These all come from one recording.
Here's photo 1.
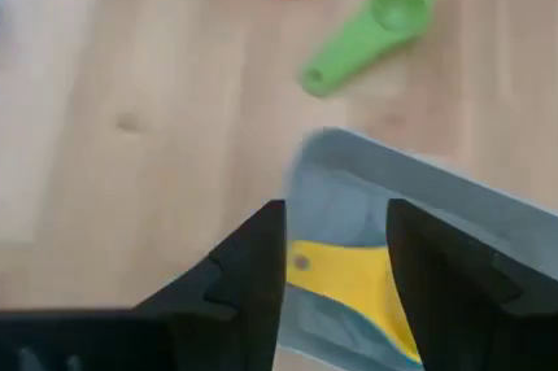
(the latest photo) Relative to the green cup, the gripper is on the left.
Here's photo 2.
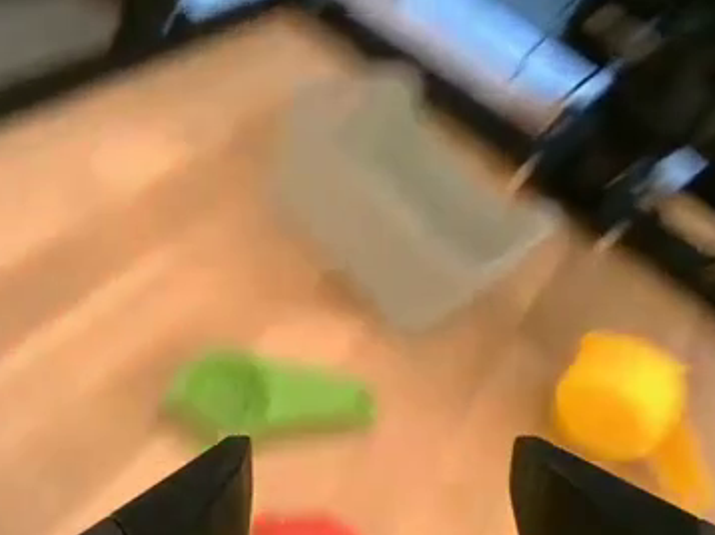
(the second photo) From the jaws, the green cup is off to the left as seen in the photo.
